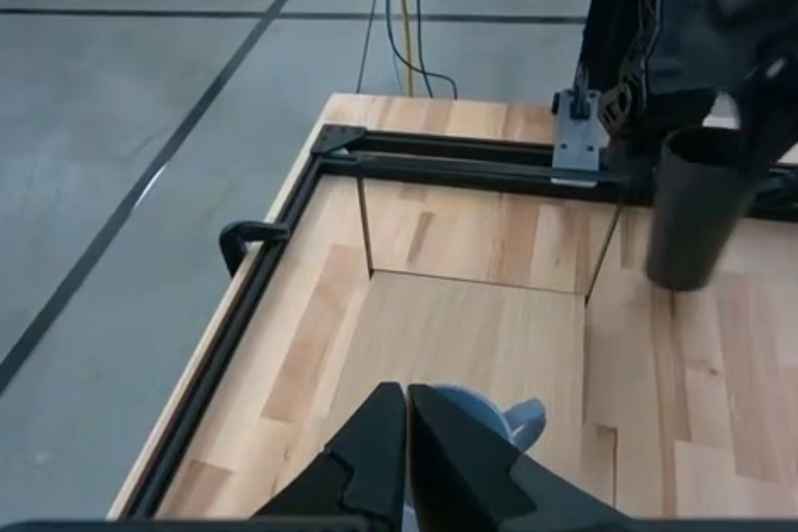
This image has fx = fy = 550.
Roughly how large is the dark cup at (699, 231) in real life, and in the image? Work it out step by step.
True span: about 14.5 cm
Edges: (690, 289), (717, 127)
Apparent span = sqrt((717 - 690)^2 + (289 - 127)^2) = 164 px
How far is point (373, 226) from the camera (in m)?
0.641
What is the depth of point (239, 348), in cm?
55.8
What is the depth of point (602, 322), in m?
0.526
